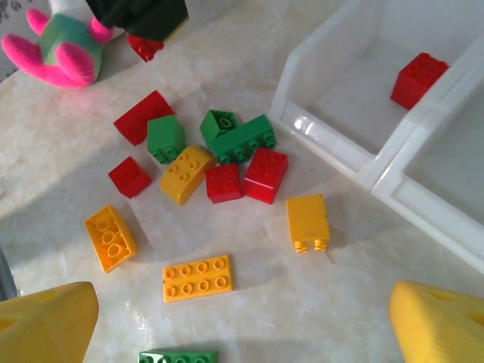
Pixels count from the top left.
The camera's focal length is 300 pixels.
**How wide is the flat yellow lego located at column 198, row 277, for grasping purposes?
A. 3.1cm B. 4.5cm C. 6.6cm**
A. 3.1cm

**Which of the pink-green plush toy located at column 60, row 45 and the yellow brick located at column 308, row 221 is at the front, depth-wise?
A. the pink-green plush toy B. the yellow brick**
B. the yellow brick

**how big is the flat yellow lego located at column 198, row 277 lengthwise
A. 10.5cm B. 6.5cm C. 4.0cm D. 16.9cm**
B. 6.5cm

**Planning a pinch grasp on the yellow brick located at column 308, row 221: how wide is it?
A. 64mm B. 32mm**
B. 32mm

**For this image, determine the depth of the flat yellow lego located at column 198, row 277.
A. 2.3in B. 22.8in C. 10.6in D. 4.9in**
C. 10.6in

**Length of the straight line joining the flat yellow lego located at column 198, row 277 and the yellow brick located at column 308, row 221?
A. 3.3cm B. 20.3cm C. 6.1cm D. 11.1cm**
D. 11.1cm

